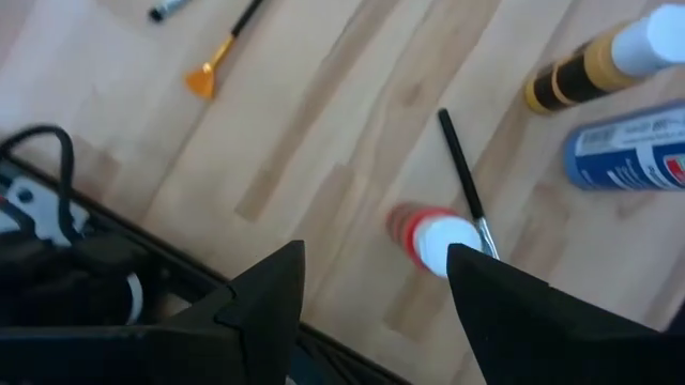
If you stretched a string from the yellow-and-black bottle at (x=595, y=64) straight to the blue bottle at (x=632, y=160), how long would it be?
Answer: 5.8 cm
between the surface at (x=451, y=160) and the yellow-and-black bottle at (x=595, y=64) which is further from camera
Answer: the surface at (x=451, y=160)
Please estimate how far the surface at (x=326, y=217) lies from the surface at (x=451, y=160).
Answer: 9.9 cm
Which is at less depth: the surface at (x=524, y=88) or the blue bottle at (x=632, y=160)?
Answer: the blue bottle at (x=632, y=160)
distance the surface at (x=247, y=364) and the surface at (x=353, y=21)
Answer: 24.1 cm
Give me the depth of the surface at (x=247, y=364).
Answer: 6.3 cm
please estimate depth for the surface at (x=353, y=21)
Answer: 24.6 cm
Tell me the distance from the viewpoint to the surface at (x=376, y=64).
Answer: 24.7 cm
